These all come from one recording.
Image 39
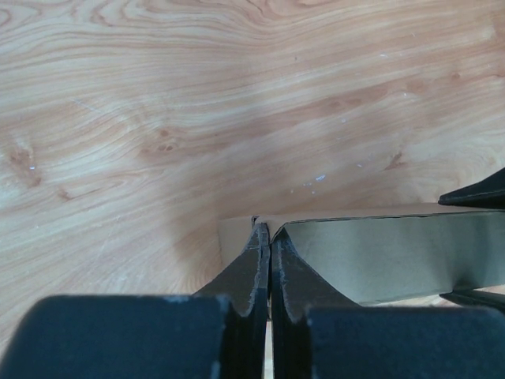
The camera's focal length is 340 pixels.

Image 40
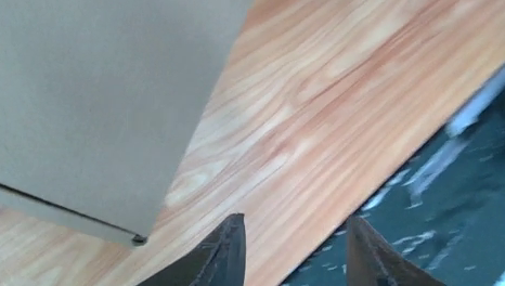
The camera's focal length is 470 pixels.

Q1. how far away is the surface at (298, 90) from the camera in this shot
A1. 0.267 metres.

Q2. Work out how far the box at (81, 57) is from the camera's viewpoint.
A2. 0.225 metres.

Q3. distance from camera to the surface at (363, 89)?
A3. 0.284 metres.

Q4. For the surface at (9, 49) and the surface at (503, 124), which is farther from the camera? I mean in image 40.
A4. The surface at (503, 124).

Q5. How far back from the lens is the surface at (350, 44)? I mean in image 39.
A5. 0.292 metres.

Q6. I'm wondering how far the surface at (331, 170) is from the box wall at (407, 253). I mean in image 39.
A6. 0.113 metres.

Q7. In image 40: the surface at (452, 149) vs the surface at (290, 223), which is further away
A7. The surface at (452, 149).

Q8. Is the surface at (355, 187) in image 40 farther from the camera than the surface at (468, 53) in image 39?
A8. No.

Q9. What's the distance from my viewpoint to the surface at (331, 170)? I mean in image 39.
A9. 0.279 metres.

